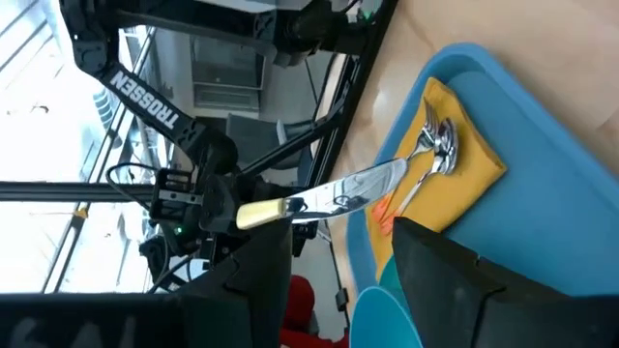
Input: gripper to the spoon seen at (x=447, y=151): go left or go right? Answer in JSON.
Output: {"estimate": "right"}
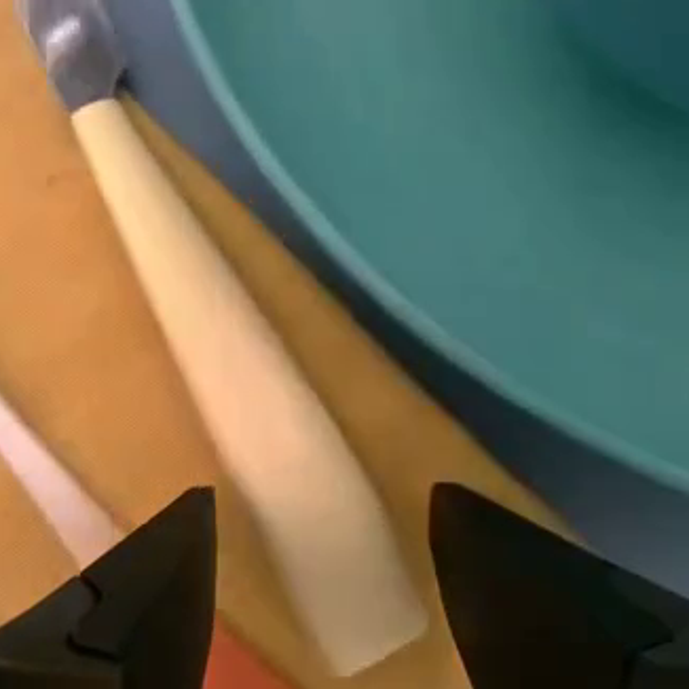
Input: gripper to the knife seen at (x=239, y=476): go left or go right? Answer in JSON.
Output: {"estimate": "left"}
